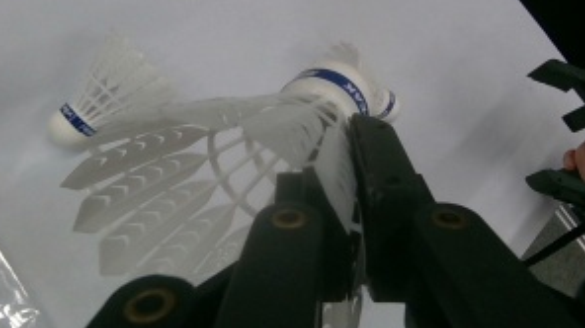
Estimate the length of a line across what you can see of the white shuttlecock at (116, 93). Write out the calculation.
Real span ~ 7.7 cm
Opposite edges: (64, 145), (147, 63)
Span in the image = sqrt((147 - 64)**2 + (145 - 63)**2) = 117 px
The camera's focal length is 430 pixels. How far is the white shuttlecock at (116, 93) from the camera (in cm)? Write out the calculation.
Distance = focal length * real span / span in the image = 430 * 7.7 / 117 = 28.3 cm
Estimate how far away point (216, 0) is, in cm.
36.5
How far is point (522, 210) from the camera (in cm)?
42.2
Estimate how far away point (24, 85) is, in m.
0.29
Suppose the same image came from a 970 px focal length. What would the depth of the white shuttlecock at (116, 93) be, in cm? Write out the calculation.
Distance = focal length * real span / span in the image = 970 * 7.7 / 117 = 63.8 cm
